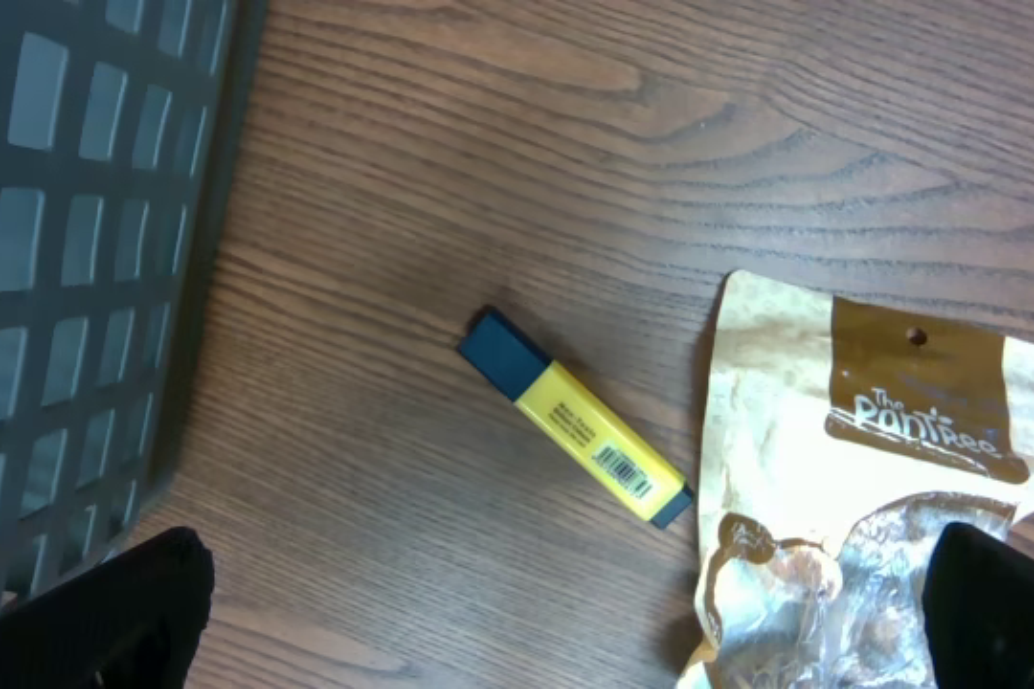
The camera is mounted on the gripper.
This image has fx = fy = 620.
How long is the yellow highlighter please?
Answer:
Around 11.4 cm long.
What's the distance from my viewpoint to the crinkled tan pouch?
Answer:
About 22.5 cm.
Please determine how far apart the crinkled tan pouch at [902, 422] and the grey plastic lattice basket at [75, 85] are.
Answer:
It's about 27.5 cm.
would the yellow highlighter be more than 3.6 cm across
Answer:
no
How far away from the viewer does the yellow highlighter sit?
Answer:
25.2 cm.
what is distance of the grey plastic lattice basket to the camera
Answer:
About 15.5 cm from the camera.
